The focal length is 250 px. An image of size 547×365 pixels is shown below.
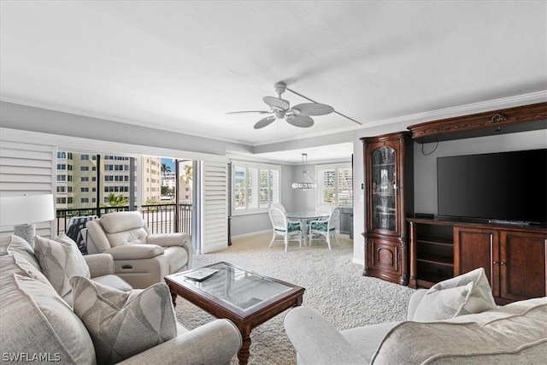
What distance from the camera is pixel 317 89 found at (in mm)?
2691

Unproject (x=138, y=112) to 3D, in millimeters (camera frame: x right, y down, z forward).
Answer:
(-1887, -982, 3492)

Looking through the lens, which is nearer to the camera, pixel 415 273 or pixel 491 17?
pixel 491 17

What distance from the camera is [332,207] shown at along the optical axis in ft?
21.0

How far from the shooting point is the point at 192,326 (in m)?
2.28

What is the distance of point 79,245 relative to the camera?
3.58 m

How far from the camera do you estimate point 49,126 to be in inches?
128

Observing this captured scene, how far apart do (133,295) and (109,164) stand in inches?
147

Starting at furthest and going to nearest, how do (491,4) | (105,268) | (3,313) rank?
1. (105,268)
2. (491,4)
3. (3,313)

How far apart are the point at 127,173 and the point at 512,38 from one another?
16.2 ft

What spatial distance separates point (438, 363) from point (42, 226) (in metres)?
4.15

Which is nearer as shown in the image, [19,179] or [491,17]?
[491,17]

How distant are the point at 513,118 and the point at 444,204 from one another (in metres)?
1.17

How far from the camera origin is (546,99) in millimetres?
2738

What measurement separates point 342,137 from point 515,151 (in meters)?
2.26

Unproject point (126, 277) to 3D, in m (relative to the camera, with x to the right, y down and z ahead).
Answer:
(-1.61, 1.04, 2.73)

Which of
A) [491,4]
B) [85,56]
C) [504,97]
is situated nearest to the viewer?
[491,4]

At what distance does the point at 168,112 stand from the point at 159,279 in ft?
7.19

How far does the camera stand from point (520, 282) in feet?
8.46

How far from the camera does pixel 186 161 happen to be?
5473 mm

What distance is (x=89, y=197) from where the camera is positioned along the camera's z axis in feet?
13.0

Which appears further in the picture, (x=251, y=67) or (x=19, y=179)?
(x=19, y=179)

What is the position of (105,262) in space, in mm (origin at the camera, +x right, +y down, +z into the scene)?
(-1635, 782, 2426)
